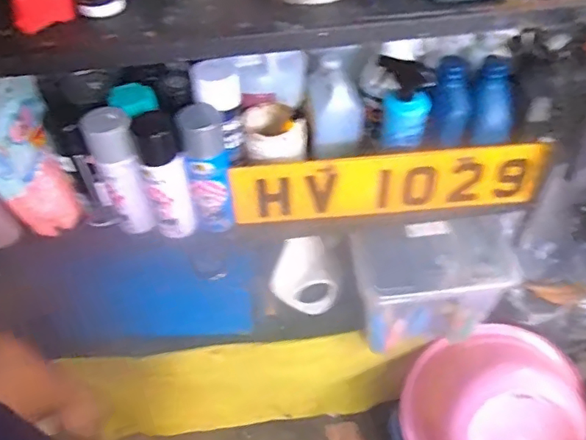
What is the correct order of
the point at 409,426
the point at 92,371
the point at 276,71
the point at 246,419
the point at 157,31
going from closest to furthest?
the point at 157,31 < the point at 276,71 < the point at 92,371 < the point at 409,426 < the point at 246,419

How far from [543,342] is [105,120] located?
971mm

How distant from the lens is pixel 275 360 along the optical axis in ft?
3.79

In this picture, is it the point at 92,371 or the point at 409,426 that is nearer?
the point at 92,371

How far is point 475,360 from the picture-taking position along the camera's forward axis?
3.732 feet

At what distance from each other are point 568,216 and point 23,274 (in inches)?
46.40

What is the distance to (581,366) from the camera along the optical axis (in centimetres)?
160.0

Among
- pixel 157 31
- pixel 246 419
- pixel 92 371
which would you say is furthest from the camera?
pixel 246 419

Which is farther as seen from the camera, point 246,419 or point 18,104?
point 246,419

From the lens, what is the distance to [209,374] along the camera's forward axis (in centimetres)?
115.6

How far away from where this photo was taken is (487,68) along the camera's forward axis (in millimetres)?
776

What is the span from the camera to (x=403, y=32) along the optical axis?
607 mm

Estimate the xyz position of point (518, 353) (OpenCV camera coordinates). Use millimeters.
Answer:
(480, 284, 1108)

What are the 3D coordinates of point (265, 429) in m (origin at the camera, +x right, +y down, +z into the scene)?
(-0.081, 0.606, 1.510)

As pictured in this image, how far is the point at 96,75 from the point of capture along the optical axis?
2.474ft

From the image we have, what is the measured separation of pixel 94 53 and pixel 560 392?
0.99 metres

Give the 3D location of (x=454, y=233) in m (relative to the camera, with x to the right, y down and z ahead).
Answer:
(0.301, 0.025, 0.968)

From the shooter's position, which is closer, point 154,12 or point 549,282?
point 154,12

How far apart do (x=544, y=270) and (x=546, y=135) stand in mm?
606

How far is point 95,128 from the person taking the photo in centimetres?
69.8

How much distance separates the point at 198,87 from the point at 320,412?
980mm

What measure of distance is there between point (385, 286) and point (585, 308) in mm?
611

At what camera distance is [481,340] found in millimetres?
1140
